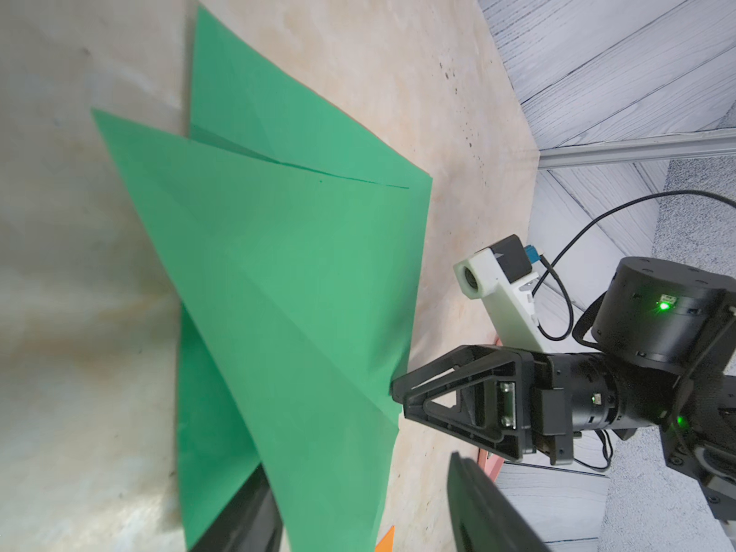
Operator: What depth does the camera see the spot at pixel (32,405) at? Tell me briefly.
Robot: Roughly 7.8 centimeters from the viewpoint.
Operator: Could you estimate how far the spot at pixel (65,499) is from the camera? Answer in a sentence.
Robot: The depth is 8.5 centimeters.
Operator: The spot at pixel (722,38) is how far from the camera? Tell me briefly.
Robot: Depth: 37.7 centimeters.
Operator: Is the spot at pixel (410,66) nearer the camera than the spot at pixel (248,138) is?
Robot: No.
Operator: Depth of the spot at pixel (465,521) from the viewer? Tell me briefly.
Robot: About 7.6 centimeters.
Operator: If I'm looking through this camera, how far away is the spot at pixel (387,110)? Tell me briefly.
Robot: 19.7 centimeters from the camera.
